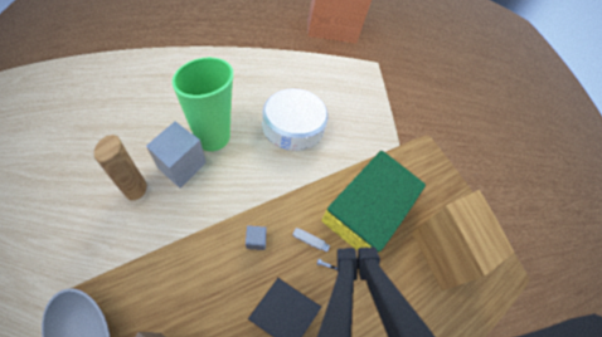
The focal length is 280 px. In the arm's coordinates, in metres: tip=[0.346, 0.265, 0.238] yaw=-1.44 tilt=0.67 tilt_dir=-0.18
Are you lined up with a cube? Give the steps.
Cube: at (285, 313)
Where the gripper would land if lowered vertically: (314, 294)
Error right in the picture ≈ -0.032 m
Error up in the picture ≈ -0.024 m
Picture right, in the arm's axes = (cos(yaw), sin(yaw)) = (cos(-1.44), sin(-1.44)) = (0.130, -0.991)
Picture up, in the arm's axes = (-sin(yaw), cos(yaw)) = (0.991, 0.130)
Move = error right × picture right + error up × picture up = -0.032 × (0.130, -0.991) + (-0.024) × (0.991, 0.130) = (-0.028, 0.029) m
Target = tip + move = (0.346, 0.265) + (-0.028, 0.029) = (0.318, 0.294) m
Distance to move = √((-0.028)² + 0.029²) = 0.040 m
Lined up (within 0.02 m)? 0.040 ≥ 0.02, so no
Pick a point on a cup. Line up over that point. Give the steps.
Cup: at (210, 107)
Where the gripper would land if lowered vertically: (314, 294)
Error right in the picture ≈ -0.121 m
Error up in the picture ≈ 0.160 m
Picture right, in the arm's axes = (cos(yaw), sin(yaw)) = (cos(-1.44), sin(-1.44)) = (0.130, -0.991)
Picture up, in the arm's axes = (-sin(yaw), cos(yaw)) = (0.991, 0.130)
Move = error right × picture right + error up × picture up = -0.121 × (0.130, -0.991) + 0.160 × (0.991, 0.130) = (0.143, 0.141) m
Target = tip + move = (0.346, 0.265) + (0.143, 0.141) = (0.489, 0.406) m
Distance to move = √(0.143² + 0.141²) = 0.201 m
Lined up already (within 0.02 m)? 0.201 ≥ 0.02, so no
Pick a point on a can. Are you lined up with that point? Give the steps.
Can: at (294, 120)
Where the gripper would land if lowered vertically: (314, 294)
Error right in the picture ≈ -0.032 m
Error up in the picture ≈ 0.199 m
Picture right, in the arm's axes = (cos(yaw), sin(yaw)) = (cos(-1.44), sin(-1.44)) = (0.130, -0.991)
Picture up, in the arm's axes = (-sin(yaw), cos(yaw)) = (0.991, 0.130)
Move = error right × picture right + error up × picture up = -0.032 × (0.130, -0.991) + 0.199 × (0.991, 0.130) = (0.193, 0.058) m
Target = tip + move = (0.346, 0.265) + (0.193, 0.058) = (0.539, 0.323) m
Distance to move = √(0.193² + 0.058²) = 0.202 m
Lined up (within 0.02 m)? 0.202 ≥ 0.02, so no
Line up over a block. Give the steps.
Block: at (256, 238)
Where the gripper would land if lowered vertically: (314, 294)
Error right in the picture ≈ -0.062 m
Error up in the picture ≈ 0.052 m
Picture right, in the arm's axes = (cos(yaw), sin(yaw)) = (cos(-1.44), sin(-1.44)) = (0.130, -0.991)
Picture up, in the arm's axes = (-sin(yaw), cos(yaw)) = (0.991, 0.130)
Move = error right × picture right + error up × picture up = -0.062 × (0.130, -0.991) + 0.052 × (0.991, 0.130) = (0.043, 0.068) m
Target = tip + move = (0.346, 0.265) + (0.043, 0.068) = (0.389, 0.333) m
Distance to move = √(0.043² + 0.068²) = 0.080 m
Lined up already (within 0.02 m)? 0.080 ≥ 0.02, so no
